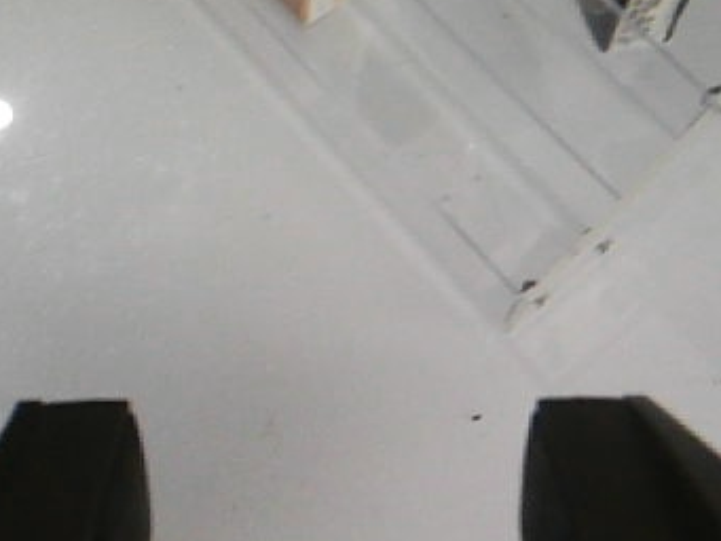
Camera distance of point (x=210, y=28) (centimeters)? I'd estimate 40.8 cm.
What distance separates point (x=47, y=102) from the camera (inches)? 15.4 in or so.
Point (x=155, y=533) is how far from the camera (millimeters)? It's roughly 341 mm from the lens.
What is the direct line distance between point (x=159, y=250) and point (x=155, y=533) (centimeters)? I get 9.8 cm.
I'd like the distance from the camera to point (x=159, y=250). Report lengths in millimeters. The depth is 374 mm.
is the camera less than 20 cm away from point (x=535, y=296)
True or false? false
